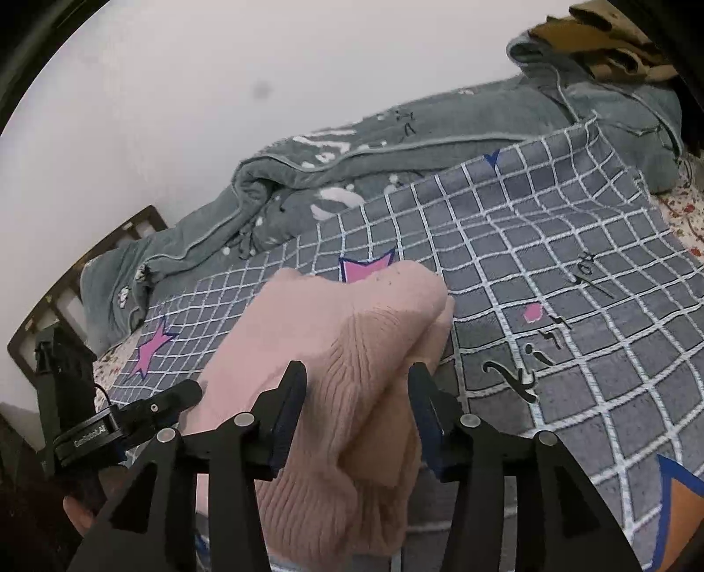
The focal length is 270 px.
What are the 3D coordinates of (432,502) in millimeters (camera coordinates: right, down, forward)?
(41, 109, 112)

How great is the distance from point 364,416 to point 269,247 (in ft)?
1.517

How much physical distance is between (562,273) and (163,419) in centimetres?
35.2

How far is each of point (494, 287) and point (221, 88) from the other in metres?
1.019

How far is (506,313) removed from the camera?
19.6 centimetres

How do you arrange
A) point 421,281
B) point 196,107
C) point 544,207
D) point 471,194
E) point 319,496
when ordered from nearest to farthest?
point 319,496, point 421,281, point 544,207, point 471,194, point 196,107

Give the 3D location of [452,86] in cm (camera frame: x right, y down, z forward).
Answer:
(26.1, -58.2, 53.6)

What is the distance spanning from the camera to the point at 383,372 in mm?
123

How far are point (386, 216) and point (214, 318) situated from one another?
33.6 centimetres

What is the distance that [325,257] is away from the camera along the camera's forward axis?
15.86 inches

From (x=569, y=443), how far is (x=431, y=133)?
445 millimetres

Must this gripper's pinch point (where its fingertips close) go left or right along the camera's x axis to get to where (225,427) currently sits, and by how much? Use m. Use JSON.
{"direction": "left", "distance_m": 0.041}

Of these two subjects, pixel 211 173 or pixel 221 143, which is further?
pixel 211 173

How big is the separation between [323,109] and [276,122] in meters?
0.165

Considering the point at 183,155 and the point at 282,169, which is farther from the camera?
the point at 183,155

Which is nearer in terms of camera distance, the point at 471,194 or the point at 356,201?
the point at 471,194

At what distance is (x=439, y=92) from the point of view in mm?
559

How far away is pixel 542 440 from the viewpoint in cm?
6.0

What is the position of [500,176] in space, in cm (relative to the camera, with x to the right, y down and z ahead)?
(19.7, -17.0, 30.8)

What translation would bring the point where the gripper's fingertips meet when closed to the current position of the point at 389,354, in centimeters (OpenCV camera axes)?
(1.5, -1.0, 0.0)

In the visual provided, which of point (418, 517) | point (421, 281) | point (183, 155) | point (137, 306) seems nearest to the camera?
point (418, 517)

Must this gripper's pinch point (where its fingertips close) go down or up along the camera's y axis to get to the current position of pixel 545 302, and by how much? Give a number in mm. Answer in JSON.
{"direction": "up", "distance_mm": 35}

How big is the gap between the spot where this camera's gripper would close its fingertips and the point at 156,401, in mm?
140

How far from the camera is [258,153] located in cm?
46.5

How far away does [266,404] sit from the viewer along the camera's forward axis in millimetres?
85

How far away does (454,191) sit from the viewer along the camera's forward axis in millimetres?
345

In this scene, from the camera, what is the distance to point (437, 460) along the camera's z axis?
0.067 meters
